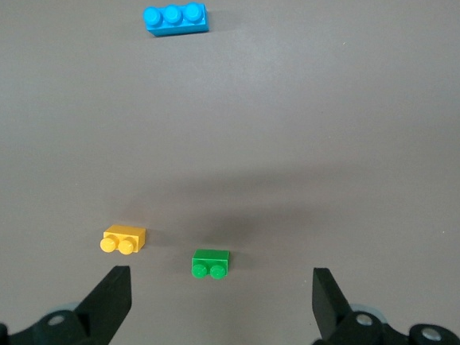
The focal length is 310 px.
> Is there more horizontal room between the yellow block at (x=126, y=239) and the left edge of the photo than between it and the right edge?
no
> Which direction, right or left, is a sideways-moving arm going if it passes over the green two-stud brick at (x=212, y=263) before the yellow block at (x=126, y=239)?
left
